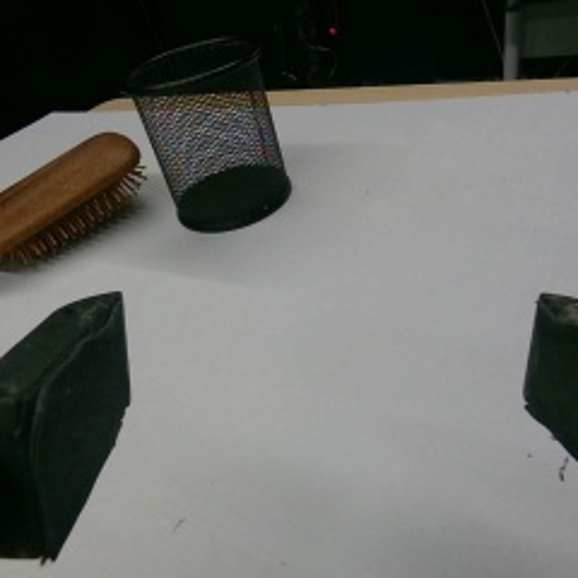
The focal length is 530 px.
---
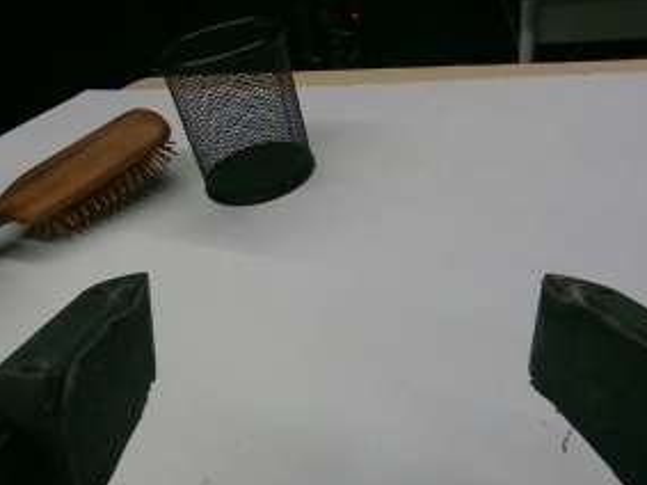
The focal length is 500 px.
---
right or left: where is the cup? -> Left.
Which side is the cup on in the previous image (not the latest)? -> Left.
